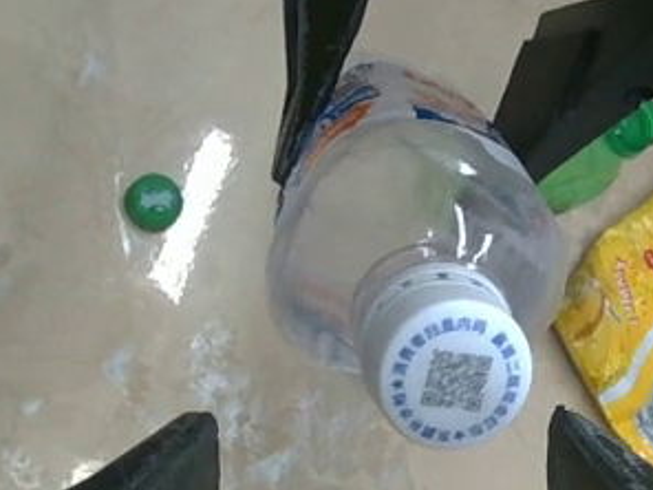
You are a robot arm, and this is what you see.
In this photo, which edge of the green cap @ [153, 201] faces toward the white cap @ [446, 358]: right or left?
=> right
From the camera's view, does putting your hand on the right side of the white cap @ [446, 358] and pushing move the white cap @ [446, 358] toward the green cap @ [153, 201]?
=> yes
